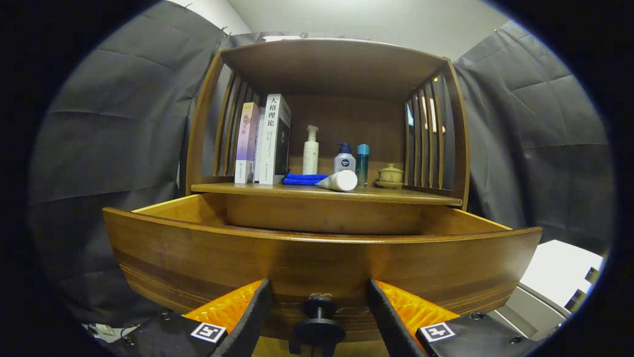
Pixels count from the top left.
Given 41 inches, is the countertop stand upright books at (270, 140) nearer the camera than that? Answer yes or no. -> Yes
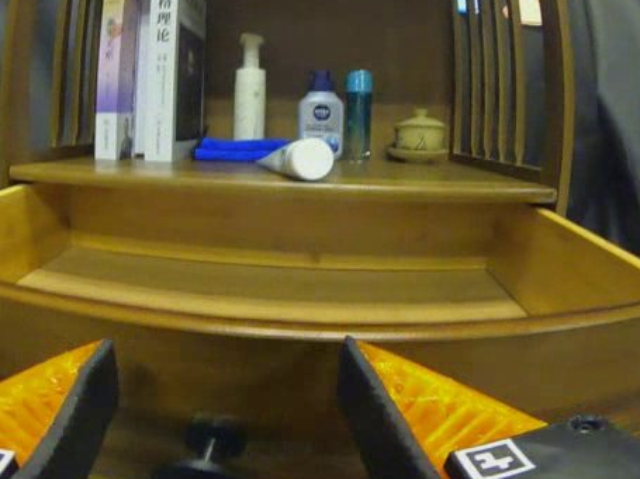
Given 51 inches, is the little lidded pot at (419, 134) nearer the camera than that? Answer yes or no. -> Yes
